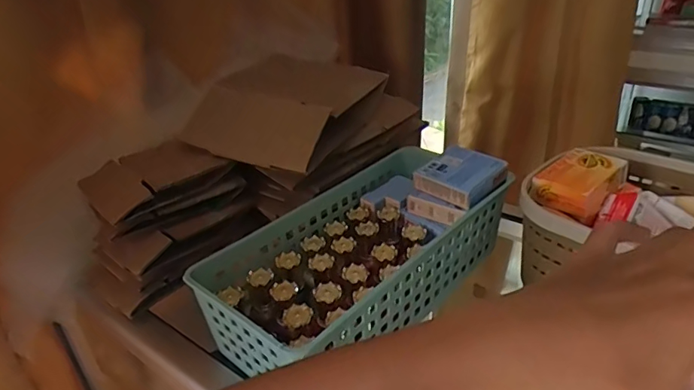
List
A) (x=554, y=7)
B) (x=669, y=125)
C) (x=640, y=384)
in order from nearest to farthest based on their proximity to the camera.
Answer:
(x=640, y=384)
(x=554, y=7)
(x=669, y=125)

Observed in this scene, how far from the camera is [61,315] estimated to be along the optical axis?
1.748 feet

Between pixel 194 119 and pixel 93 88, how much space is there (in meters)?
0.179

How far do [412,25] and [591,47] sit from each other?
2.253 ft

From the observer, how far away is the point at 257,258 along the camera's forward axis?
1.380 ft

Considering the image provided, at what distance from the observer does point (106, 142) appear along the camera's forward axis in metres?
0.673

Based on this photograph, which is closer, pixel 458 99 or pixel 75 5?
pixel 75 5

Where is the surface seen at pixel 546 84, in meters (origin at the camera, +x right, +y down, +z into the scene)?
(0.452, -0.250, 1.098)

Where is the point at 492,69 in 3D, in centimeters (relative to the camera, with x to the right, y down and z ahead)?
(30.9, -26.6, 102.6)

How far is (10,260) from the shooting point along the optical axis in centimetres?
57.5

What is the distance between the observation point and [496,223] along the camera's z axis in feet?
1.549

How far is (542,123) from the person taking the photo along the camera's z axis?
3.751ft

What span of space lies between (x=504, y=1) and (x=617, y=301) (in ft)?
2.926

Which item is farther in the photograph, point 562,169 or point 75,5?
point 75,5

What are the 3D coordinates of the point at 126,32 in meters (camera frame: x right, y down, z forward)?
(-0.296, -0.218, 0.650)

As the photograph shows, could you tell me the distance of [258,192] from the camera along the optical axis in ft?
1.695

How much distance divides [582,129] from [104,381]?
1.203 metres

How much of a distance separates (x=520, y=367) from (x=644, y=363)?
0.047 metres

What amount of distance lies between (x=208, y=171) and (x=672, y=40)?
1576mm

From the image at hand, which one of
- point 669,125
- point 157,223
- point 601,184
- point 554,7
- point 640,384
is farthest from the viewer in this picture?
point 669,125

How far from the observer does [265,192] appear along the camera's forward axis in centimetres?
51.9

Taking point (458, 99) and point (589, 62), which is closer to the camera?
point (458, 99)

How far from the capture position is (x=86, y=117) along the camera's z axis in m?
0.624
